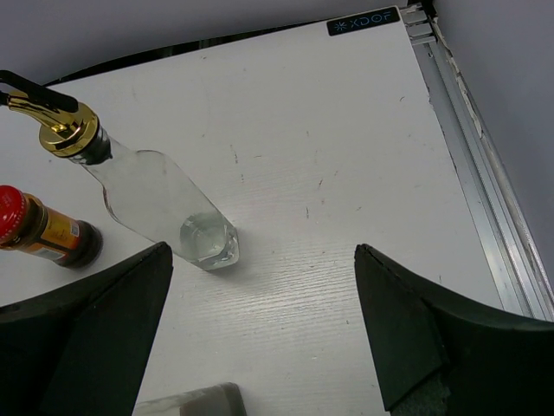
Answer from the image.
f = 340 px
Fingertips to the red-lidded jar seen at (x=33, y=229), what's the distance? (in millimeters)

341 millimeters

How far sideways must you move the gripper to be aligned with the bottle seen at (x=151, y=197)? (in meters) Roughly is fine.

Left by 0.09 meters

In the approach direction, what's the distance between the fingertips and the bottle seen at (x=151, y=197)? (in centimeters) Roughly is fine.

9 centimeters

